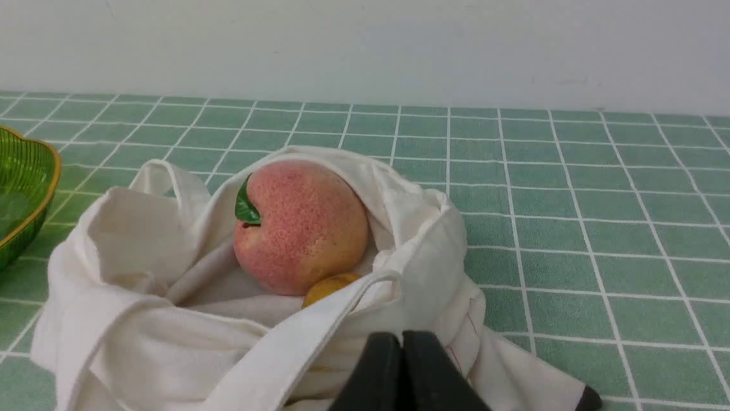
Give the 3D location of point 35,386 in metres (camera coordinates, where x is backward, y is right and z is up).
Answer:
(-0.304, -0.171, -0.094)

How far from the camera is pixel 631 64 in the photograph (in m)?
0.50

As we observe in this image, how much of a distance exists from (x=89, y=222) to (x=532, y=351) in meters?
0.24

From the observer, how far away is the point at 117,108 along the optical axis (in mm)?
561

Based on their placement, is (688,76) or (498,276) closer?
(498,276)

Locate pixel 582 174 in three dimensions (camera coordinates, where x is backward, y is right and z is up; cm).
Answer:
(-44.8, 17.0, 2.4)

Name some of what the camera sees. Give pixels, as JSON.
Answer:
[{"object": "bag", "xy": [154, 342]}]

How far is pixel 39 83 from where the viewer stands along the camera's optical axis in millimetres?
593

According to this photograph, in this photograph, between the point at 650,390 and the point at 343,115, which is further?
the point at 343,115

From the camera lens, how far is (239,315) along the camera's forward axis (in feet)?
1.02

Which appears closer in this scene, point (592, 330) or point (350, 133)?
point (592, 330)

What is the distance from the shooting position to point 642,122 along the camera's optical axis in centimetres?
51.0

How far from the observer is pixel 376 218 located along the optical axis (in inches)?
13.13

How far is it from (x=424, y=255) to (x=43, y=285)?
0.25 m

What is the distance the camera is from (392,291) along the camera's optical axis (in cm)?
24.4

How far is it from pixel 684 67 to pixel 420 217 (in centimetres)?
33.2

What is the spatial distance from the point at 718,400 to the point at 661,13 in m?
0.32

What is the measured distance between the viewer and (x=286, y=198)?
30.7 cm
